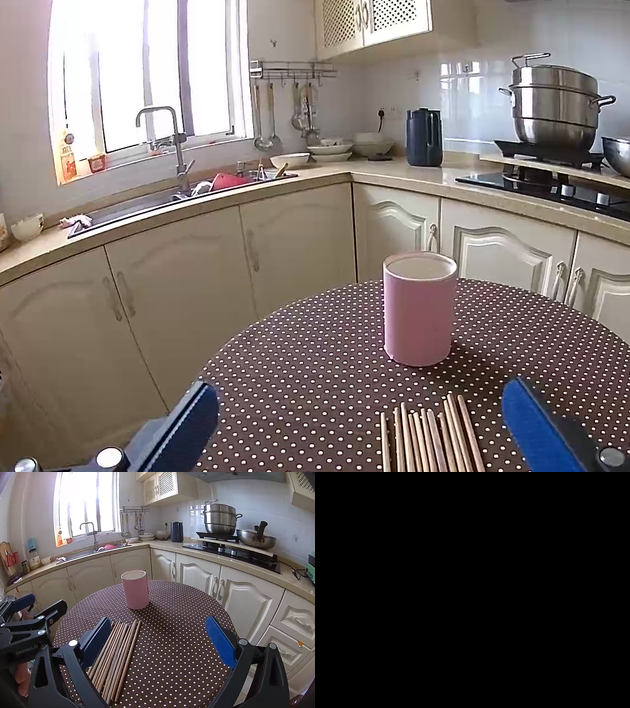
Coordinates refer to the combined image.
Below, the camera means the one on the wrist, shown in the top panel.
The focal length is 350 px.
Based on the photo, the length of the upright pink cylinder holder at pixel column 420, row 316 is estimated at 13.8cm.
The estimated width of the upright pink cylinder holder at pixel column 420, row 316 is 7.9cm.
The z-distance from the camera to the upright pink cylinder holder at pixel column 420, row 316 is 36.8cm.
